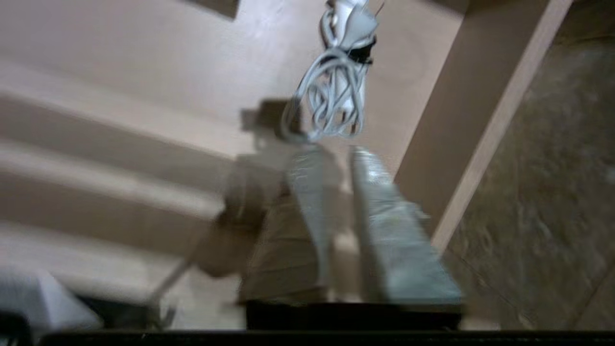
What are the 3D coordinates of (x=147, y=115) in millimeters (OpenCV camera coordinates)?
(-178, -65, 339)

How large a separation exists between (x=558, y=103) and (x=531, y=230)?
143 millimetres

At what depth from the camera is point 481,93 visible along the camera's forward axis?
0.283m

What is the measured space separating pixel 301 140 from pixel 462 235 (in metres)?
0.259

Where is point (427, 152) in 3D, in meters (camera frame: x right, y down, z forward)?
(0.129, -0.025, 0.339)

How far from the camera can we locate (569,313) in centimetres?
27.9

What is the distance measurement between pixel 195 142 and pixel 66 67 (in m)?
0.146

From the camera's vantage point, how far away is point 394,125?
0.377 meters

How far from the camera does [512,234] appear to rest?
35.4 cm

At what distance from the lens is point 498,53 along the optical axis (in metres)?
0.276

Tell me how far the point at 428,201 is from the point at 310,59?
200 mm

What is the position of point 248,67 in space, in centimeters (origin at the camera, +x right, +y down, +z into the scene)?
(-6.8, -11.8, 33.9)

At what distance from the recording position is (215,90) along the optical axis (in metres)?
0.342

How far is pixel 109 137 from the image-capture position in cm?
32.4

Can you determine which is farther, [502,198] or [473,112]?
[502,198]

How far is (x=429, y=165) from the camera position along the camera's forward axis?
0.329 metres

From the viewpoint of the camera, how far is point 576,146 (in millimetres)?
308

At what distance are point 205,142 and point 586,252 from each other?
392 mm

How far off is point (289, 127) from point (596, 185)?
30.7 centimetres
